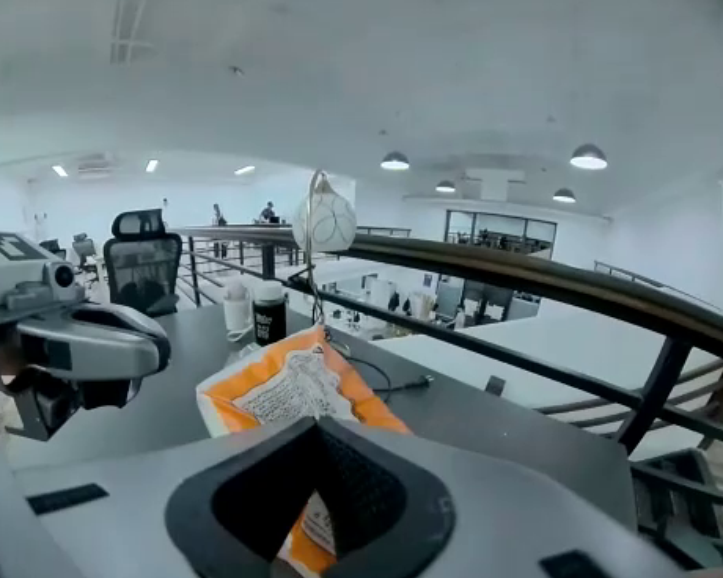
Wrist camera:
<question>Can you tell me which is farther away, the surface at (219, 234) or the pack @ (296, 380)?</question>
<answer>Seen from the camera, of the surface at (219, 234) and the pack @ (296, 380) the further one is the surface at (219, 234).</answer>
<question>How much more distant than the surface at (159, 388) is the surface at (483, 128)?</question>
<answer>The distance from the camera to the surface at (483, 128) minus the distance to the surface at (159, 388) comes out to 323.9 centimeters.</answer>
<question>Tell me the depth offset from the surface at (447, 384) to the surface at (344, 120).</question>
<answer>The distance from the camera to the surface at (344, 120) exceeds that to the surface at (447, 384) by 318.8 centimeters.</answer>
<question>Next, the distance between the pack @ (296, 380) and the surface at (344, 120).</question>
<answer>A string stretched from the pack @ (296, 380) to the surface at (344, 120) would measure 460.7 centimeters.</answer>
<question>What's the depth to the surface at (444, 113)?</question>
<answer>The surface at (444, 113) has a depth from the camera of 340.0 centimeters.</answer>
